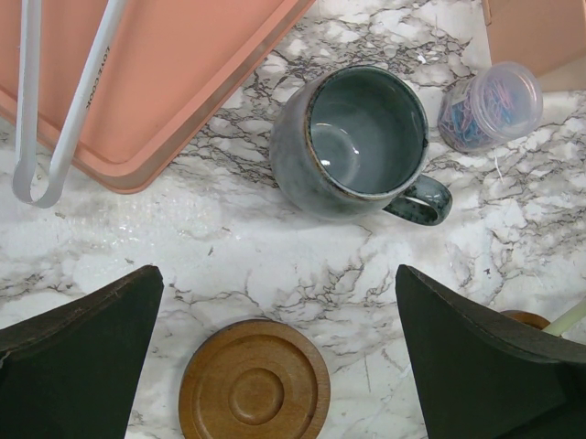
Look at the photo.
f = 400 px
Q1. In which horizontal direction in the image should the gripper be moved to line up with the grey-blue mug?
A1. right

Q2. In terms of the image's left and right, which way does the grey-blue mug go to reach the tray at (191, 45)?
A2. left

Q3. To widen the gripper's gap from the brown coaster at (256, 381), is a move to the left or to the right needed?
A3. right

Q4. In the photo, compared with the brown coaster at (256, 381), is the grey-blue mug down or up?
A4. up

Q5. Compared to the brown coaster at (256, 381), is the tray at (191, 45) down or up on screen?
A5. up

